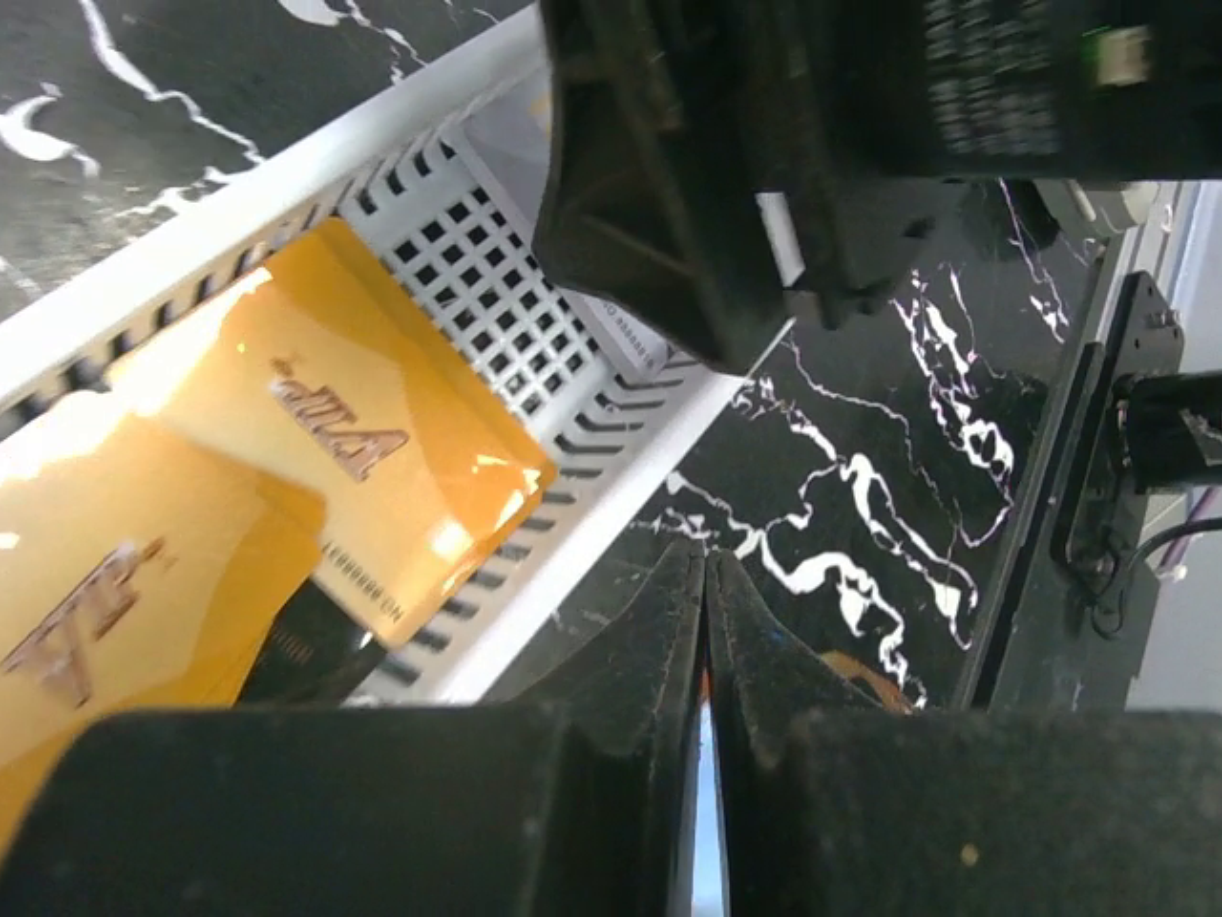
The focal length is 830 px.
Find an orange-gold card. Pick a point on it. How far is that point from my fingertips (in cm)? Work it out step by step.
Where the fingertips would meet: at (701, 565), depth ≈ 14.9 cm
Orange-gold card: at (304, 373), depth ≈ 18.7 cm
Ahead = object depth − fingertip depth = 18.7 − 14.9 = 3.8 cm
Right of the fingertips ≈ -9.1 cm
Down from the fingertips ≈ -3.9 cm
Distance = √(ahead² + right² + down²) = √(3.8² + (-9.1)² + (-3.9)²) = 10.6 cm
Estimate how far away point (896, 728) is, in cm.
3.3
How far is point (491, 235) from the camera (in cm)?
22.8
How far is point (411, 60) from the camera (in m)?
0.220
